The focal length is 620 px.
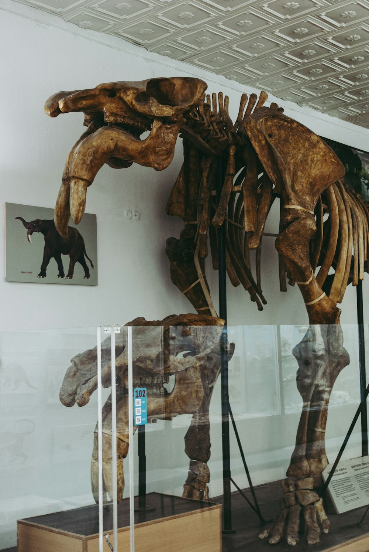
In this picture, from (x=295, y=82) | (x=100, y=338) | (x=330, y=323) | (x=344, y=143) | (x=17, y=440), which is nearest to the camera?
(x=100, y=338)

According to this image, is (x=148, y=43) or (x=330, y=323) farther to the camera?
(x=148, y=43)

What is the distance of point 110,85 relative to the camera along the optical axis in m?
2.93

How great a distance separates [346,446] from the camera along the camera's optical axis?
3.73m

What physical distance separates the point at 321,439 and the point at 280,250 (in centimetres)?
111

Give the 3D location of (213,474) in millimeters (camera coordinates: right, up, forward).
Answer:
(133, -909, 2854)

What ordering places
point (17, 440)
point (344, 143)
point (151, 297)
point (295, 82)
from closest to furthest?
point (17, 440)
point (151, 297)
point (295, 82)
point (344, 143)

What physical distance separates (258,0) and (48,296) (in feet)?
8.06

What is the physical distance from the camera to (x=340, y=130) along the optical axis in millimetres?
6707

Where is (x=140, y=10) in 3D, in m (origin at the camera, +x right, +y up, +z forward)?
(-0.30, 1.83, 4.29)

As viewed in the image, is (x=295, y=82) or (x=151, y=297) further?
(x=295, y=82)

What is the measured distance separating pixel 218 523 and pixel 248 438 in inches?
15.8

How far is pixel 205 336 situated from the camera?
2.72 meters

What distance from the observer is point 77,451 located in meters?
2.50

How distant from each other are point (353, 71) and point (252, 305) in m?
2.26

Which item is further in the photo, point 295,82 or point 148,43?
point 295,82

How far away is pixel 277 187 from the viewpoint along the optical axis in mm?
3820

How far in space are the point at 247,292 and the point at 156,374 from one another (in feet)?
9.69

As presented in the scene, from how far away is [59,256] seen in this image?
4.10 metres

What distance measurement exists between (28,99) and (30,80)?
5.3 inches

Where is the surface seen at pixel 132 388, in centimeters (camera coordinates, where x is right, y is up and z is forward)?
(-20, -43, 238)

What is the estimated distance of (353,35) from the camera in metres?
4.86

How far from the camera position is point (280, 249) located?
12.2 feet
